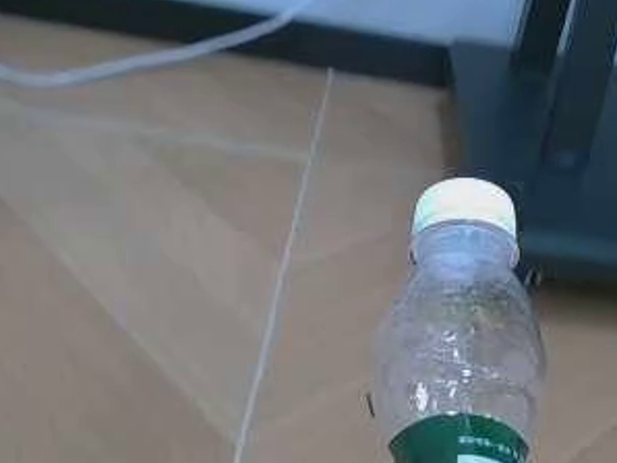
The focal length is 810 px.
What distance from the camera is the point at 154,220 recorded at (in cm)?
73.8

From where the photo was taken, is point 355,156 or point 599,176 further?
point 355,156

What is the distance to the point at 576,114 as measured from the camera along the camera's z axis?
69.5 centimetres

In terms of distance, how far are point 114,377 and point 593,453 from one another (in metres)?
0.333

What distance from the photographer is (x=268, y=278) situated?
67.8 centimetres

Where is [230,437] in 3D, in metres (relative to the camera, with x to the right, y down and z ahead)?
(-0.050, 0.133, 0.526)

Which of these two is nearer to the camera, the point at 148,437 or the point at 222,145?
the point at 148,437

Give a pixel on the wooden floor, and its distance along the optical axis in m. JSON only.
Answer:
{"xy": [11, 422], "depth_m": 0.522}

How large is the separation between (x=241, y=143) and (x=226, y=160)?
41mm

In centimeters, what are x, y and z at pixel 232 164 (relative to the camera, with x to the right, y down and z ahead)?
(-7.3, -6.6, 83.5)

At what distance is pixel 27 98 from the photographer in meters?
0.911

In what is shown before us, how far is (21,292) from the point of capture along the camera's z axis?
25.01 inches

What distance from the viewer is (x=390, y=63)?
1.039 m

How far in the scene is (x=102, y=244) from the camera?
0.699 metres

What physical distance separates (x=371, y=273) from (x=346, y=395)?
0.509 feet

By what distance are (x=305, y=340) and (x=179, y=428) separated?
12.7cm

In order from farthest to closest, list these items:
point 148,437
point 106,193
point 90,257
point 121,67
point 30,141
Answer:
1. point 121,67
2. point 30,141
3. point 106,193
4. point 90,257
5. point 148,437

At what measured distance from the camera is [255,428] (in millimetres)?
533

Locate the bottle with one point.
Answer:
(460, 358)
